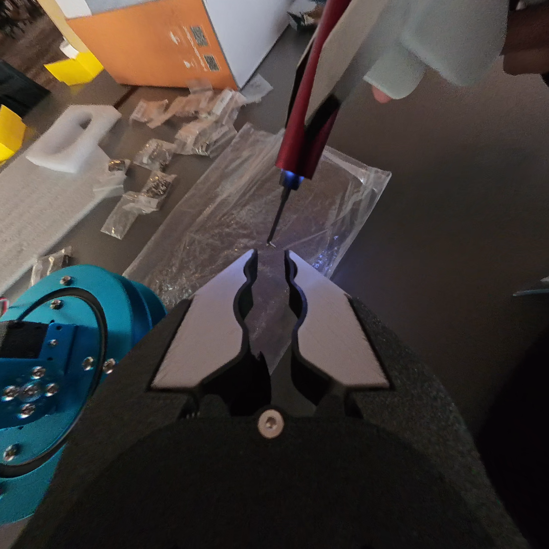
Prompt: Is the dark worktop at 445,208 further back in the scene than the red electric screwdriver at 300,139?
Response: yes

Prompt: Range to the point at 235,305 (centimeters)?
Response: approx. 9.1 centimeters

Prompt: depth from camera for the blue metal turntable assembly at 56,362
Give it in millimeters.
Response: approx. 108 millimeters

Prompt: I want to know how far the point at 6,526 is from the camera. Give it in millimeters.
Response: approx. 175 millimeters

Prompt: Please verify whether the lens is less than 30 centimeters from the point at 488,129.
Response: yes

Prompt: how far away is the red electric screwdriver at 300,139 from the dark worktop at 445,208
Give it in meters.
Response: approx. 0.128 meters

